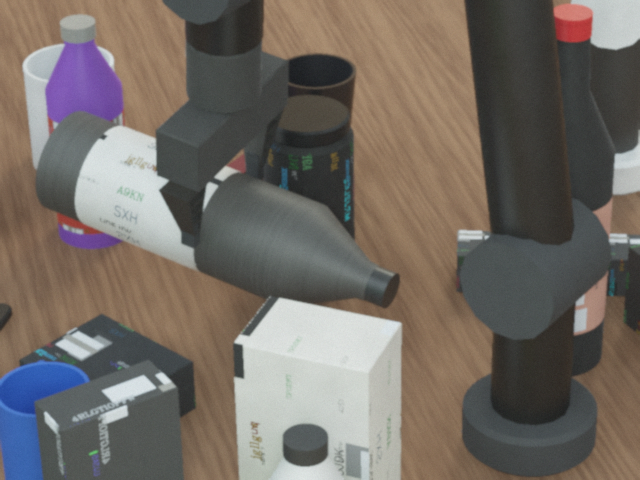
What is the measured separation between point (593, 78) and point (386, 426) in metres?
0.55

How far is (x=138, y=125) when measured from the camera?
1.96m

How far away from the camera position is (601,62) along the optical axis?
1774 millimetres

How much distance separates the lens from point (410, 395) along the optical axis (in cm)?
155.6

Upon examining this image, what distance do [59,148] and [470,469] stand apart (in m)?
0.43

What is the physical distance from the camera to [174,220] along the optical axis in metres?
1.57

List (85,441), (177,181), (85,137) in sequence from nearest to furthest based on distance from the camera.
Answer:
1. (85,441)
2. (177,181)
3. (85,137)

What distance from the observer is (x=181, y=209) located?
4.983 ft

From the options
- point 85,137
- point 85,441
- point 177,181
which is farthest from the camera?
point 85,137

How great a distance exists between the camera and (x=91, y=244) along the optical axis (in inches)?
69.05

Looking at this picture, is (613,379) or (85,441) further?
(613,379)

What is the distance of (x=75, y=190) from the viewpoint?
1.61 m

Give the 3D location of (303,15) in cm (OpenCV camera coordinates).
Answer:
(-1.8, -24.8, 217.7)

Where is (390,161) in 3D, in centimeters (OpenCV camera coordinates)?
(6.7, -7.5, 188.6)

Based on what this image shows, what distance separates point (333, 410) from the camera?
1.32 metres

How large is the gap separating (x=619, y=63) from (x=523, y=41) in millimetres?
471

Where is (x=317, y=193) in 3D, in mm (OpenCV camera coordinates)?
(-2, -39, 1643)

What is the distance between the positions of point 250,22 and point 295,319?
243mm

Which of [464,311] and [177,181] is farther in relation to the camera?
[464,311]

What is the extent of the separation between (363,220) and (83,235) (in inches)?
9.97

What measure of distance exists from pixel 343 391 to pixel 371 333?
0.05 metres

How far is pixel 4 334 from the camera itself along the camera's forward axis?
1640 mm

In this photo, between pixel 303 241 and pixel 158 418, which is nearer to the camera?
pixel 158 418
